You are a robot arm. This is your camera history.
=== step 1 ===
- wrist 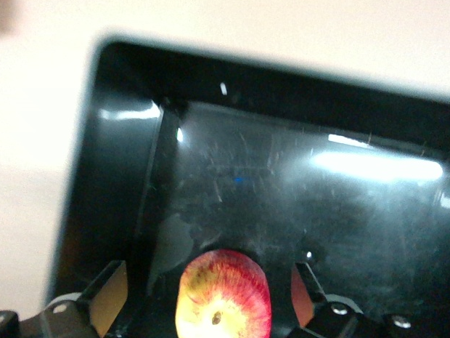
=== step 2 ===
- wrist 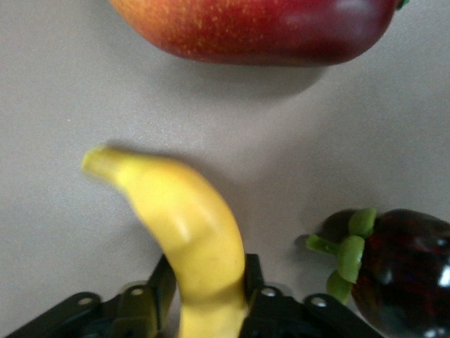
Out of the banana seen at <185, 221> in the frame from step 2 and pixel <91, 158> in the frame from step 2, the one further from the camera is pixel <91, 158> in the frame from step 2.
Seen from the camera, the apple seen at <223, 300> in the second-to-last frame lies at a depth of 17.4 cm.
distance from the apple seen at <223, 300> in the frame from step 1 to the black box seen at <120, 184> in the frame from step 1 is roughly 10.7 cm
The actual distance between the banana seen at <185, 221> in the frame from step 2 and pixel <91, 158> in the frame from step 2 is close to 6.6 cm.
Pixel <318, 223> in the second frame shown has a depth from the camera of 16.2 cm.
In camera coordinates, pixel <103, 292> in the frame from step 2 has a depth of 17.4 cm.
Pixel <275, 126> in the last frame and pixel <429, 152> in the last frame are 8.6 cm apart.
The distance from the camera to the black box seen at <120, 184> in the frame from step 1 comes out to 20.4 cm.
